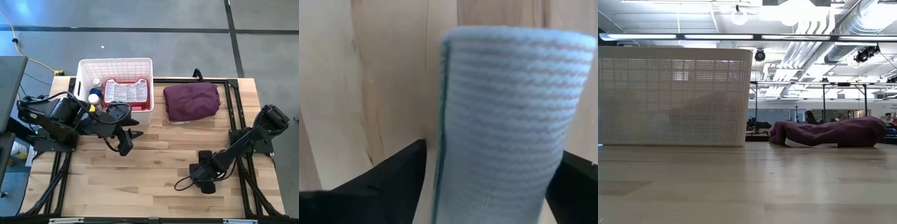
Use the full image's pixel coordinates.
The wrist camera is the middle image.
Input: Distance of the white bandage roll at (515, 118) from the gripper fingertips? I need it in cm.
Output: That's about 4.7 cm.
